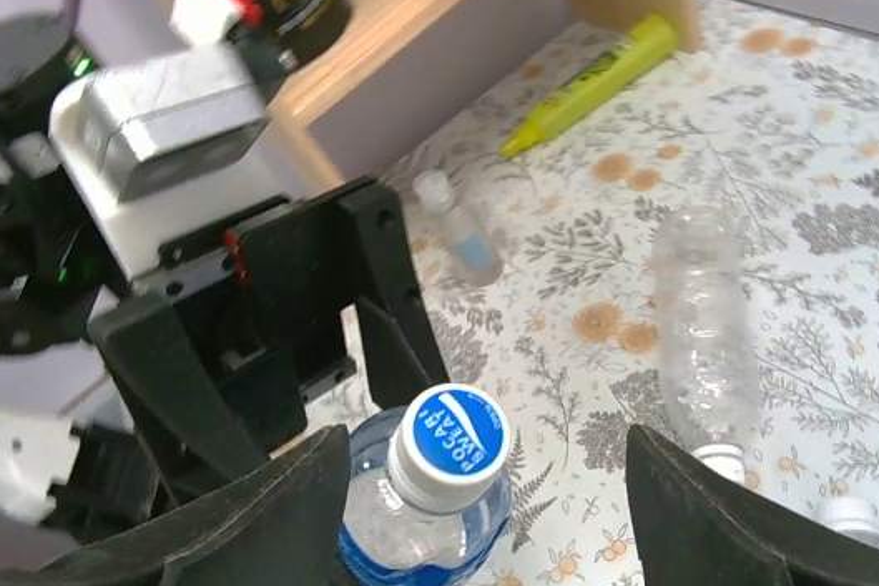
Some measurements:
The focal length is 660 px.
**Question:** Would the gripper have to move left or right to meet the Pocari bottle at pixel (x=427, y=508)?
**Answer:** Left.

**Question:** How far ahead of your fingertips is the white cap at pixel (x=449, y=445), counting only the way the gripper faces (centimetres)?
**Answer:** About 1.2 cm.

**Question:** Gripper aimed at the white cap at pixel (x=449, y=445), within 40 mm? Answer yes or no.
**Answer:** Yes.

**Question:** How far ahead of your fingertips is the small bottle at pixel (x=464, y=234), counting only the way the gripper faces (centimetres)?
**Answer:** About 36.1 cm.

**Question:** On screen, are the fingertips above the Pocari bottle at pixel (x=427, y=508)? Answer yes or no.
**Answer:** Yes.

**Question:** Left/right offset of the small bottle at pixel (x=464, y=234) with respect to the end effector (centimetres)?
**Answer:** Left by 2.4 cm.

